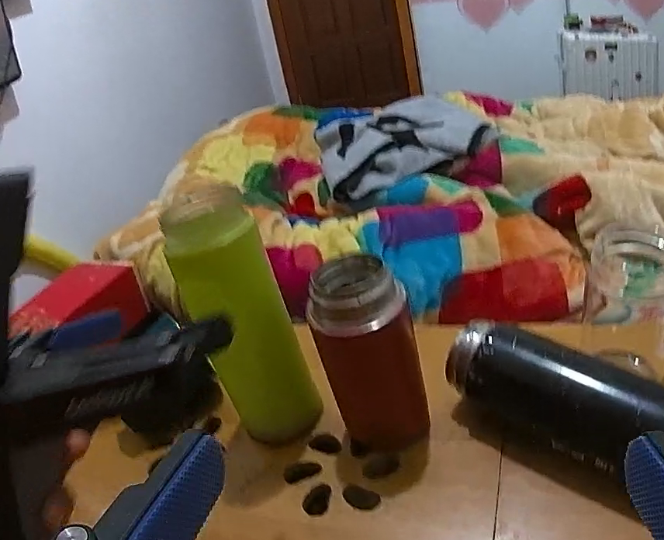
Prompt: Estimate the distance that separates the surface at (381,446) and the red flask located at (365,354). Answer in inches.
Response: About 3.4in.

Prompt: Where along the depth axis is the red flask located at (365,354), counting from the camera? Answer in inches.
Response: About 10.5in.

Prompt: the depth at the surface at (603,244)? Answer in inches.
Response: About 10.6in.

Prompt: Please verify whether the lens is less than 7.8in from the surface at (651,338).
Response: No.

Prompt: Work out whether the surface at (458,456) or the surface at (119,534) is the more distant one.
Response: The surface at (458,456).

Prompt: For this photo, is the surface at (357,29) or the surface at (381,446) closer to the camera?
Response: The surface at (381,446).

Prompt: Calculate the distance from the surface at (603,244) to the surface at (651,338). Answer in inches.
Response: About 2.7in.

